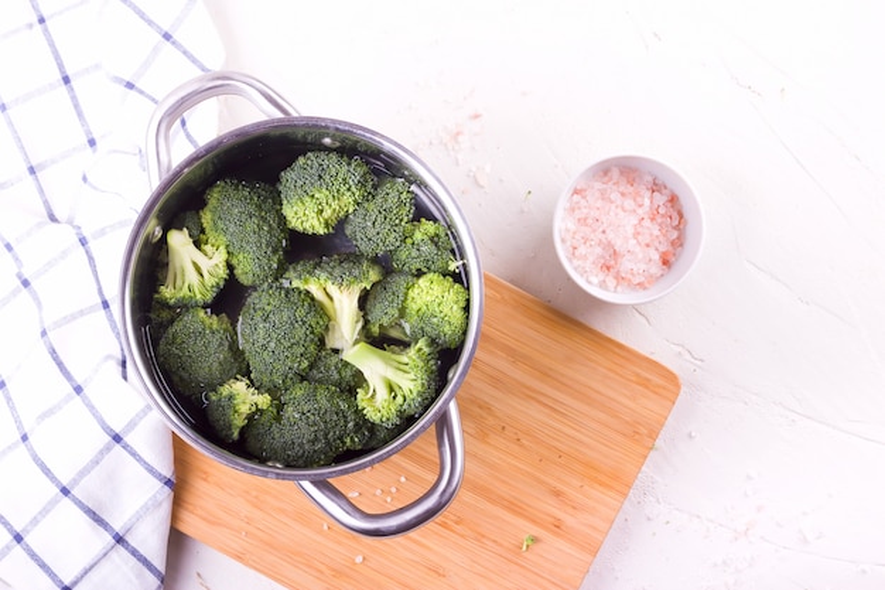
Query: What distance separates the broccoli floret at (307, 427) from the camera?
Result: 24.2 inches.
Query: Check whether the width of the white ceramic bowl at (675, 265) is under 1.4 inches. True or false?
Result: False.
Query: How long is the broccoli floret at (307, 427), as best you can tell?
Result: 2.6 inches.
Query: How far away from the viewer does the stainless steel pot at (269, 162) sit?
Result: 24.8 inches.
Query: check: width of the stainless steel pot at (269, 162) < 6 inches? True or false?
Result: False.
